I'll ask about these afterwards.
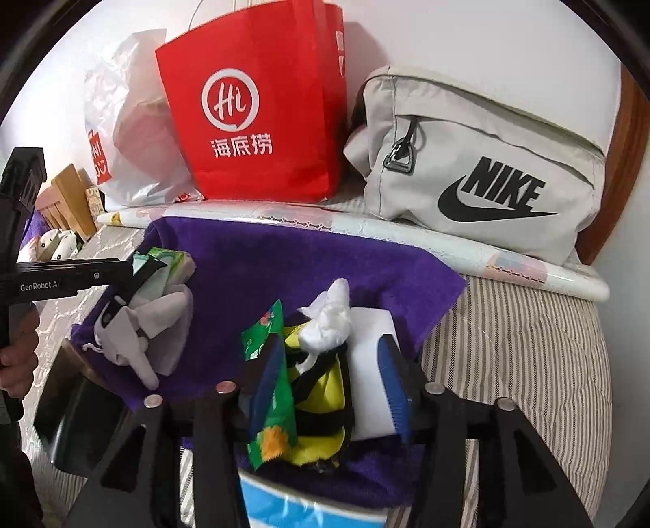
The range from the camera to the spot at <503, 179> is 0.19 metres.
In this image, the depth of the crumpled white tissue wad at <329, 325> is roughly 0.13 metres.
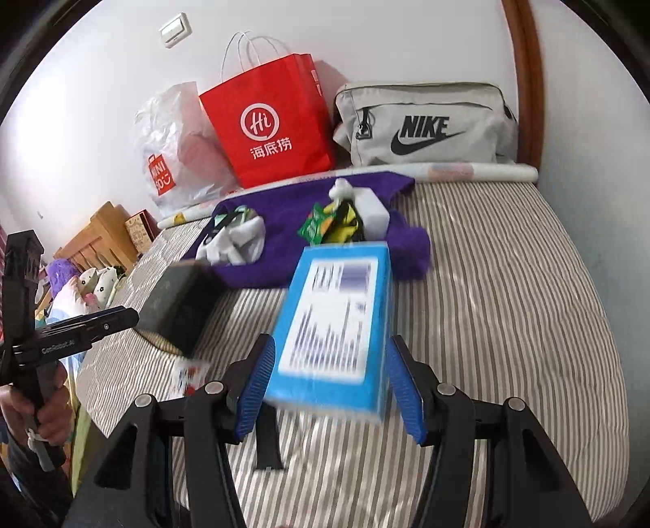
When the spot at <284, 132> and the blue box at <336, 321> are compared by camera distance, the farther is the spot at <284, 132>.
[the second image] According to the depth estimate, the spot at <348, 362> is 0.17 metres from the camera.
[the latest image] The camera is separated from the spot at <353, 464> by 0.16 metres.
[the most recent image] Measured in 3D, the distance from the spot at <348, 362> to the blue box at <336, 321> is 0.04 metres.
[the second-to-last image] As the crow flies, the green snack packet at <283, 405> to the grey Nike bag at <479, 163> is 0.26 metres.
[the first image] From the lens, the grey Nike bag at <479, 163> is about 0.19 metres away.
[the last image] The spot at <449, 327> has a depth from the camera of 0.22 metres.
